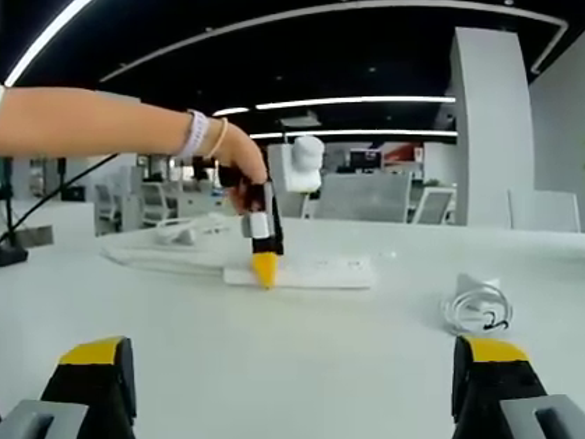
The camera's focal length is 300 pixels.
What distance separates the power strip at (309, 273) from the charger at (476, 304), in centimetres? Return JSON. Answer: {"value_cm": 21.3}
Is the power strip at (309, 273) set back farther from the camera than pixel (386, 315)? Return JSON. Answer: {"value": true}
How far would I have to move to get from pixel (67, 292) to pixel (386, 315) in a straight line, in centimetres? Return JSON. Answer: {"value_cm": 39.4}
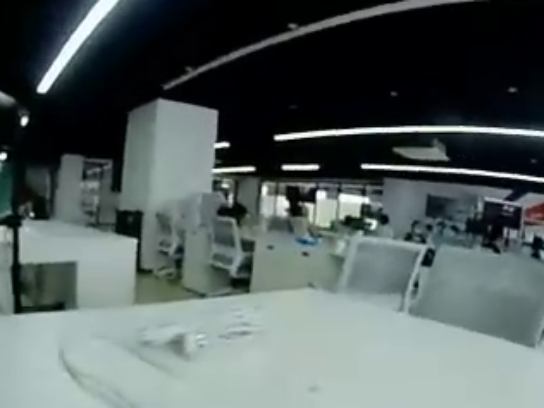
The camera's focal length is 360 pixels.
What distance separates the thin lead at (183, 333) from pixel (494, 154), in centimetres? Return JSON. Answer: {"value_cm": 473.7}
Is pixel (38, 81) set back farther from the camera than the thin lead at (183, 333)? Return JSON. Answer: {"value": true}
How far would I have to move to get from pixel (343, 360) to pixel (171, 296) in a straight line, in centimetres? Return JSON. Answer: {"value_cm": 324.9}
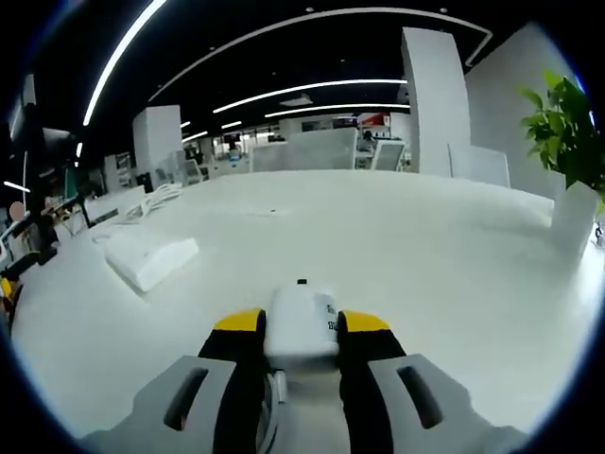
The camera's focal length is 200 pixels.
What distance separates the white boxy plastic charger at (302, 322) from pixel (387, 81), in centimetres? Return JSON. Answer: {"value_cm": 455.9}
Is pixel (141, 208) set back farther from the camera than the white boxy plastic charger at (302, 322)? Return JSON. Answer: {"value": true}
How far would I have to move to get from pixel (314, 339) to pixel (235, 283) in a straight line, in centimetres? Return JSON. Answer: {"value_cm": 11.6}
